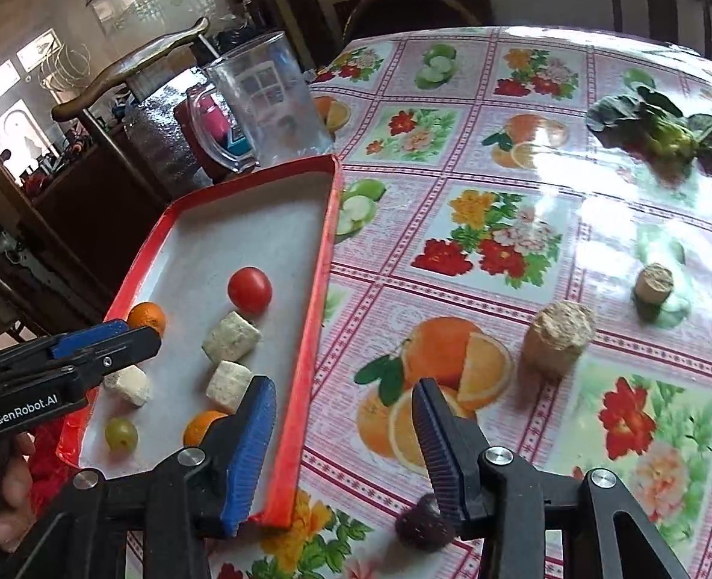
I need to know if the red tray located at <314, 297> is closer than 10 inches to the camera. yes
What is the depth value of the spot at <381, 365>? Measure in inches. 8.2 inches, roughly.
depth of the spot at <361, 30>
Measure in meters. I'd say 1.518 meters.
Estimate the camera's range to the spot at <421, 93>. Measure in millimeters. 382 millimeters, roughly.
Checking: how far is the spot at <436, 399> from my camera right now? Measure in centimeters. Approximately 10.4 centimeters.
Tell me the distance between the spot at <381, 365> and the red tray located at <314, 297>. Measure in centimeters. Best guess: 5.6 centimeters.
